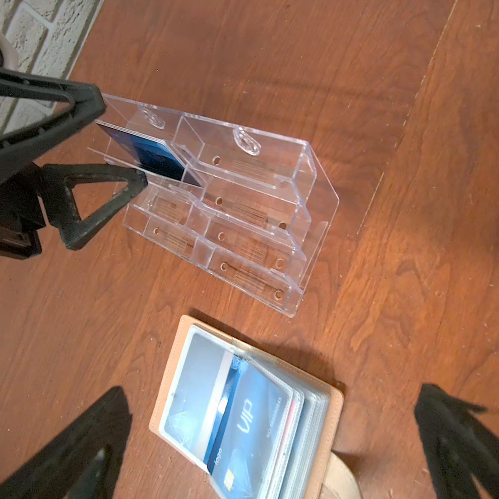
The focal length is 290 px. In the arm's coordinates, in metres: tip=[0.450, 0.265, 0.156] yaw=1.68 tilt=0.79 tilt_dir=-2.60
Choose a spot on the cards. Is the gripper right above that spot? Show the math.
Cards: at (255, 424)
Going straight down, the gripper lands at: (347, 352)
Error right in the image ~ -0.064 m
Error up in the image ~ -0.047 m
Image right, in the arm's axes = (cos(yaw), sin(yaw)) = (cos(1.68), sin(1.68)) = (-0.109, 0.994)
Image up, in the arm's axes = (-sin(yaw), cos(yaw)) = (-0.994, -0.109)
Move = error right * image right + error up * image up = -0.064 * (-0.109, 0.994) + (-0.047) * (-0.994, -0.109) = (0.054, -0.058) m
New position = tip + move = (0.450, 0.265) + (0.054, -0.058) = (0.504, 0.207) m
Length of the move = sqrt(0.054**2 + (-0.058)**2) = 0.079 m
Lined up (within 0.02 m)? 0.079 >= 0.02, so no
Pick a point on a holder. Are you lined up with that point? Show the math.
Holder: at (172, 378)
Going straight down, the gripper lands at: (347, 352)
Error right in the image ~ -0.163 m
Error up in the image ~ -0.031 m
Image right, in the arm's axes = (cos(yaw), sin(yaw)) = (cos(1.68), sin(1.68)) = (-0.109, 0.994)
Image up, in the arm's axes = (-sin(yaw), cos(yaw)) = (-0.994, -0.109)
Move = error right * image right + error up * image up = -0.163 * (-0.109, 0.994) + (-0.031) * (-0.994, -0.109) = (0.049, -0.159) m
New position = tip + move = (0.450, 0.265) + (0.049, -0.159) = (0.499, 0.106) m
Length of the move = sqrt(0.049**2 + (-0.159)**2) = 0.166 m
Lined up (within 0.02 m)? 0.166 >= 0.02, so no
